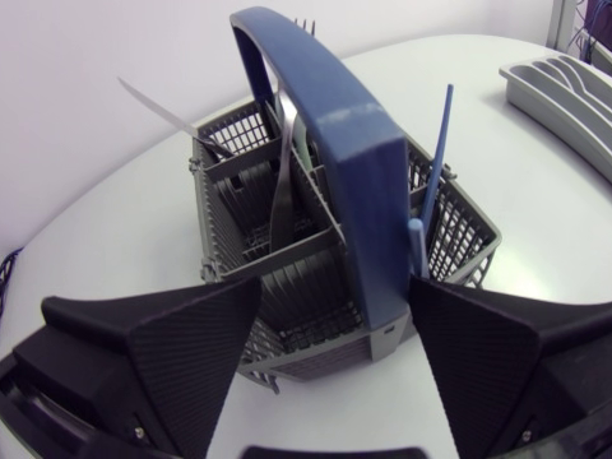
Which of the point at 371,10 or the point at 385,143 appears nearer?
the point at 385,143

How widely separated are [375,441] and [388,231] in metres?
0.19

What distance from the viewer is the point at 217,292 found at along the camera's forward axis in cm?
7.7

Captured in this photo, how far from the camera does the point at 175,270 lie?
310 mm

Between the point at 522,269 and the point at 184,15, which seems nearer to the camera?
the point at 522,269

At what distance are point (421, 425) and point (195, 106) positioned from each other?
0.58 m

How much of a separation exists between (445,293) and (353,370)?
0.557 feet

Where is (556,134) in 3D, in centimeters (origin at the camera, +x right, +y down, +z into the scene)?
(37.3, -13.6, 29.4)

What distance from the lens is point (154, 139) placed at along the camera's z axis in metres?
0.49

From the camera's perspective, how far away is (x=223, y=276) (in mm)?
173

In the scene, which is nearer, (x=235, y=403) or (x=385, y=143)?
(x=385, y=143)

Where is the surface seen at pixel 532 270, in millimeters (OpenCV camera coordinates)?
(216, 45, 215)

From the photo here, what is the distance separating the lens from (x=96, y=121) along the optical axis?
0.40 m

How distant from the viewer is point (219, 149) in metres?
0.26

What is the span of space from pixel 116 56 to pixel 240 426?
0.54 m

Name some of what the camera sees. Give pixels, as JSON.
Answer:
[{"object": "blue handle", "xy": [365, 166]}]

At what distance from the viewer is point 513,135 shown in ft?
1.03

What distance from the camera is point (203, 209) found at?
19.2 centimetres
